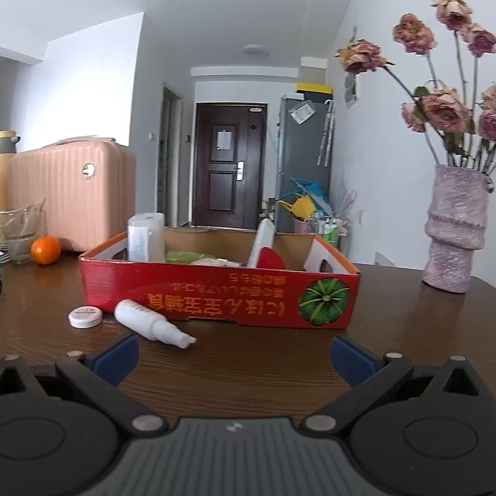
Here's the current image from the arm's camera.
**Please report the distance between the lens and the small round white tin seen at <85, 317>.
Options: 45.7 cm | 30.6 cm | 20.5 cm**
30.6 cm

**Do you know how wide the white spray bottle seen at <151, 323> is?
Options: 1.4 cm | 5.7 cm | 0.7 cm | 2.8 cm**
2.8 cm

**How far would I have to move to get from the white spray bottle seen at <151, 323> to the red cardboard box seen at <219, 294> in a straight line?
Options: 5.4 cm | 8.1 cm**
8.1 cm

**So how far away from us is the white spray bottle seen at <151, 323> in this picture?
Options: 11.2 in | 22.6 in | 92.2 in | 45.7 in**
11.2 in

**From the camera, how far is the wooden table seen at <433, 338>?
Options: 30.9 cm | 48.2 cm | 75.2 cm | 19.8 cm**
30.9 cm

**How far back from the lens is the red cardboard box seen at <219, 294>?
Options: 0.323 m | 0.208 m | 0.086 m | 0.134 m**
0.323 m

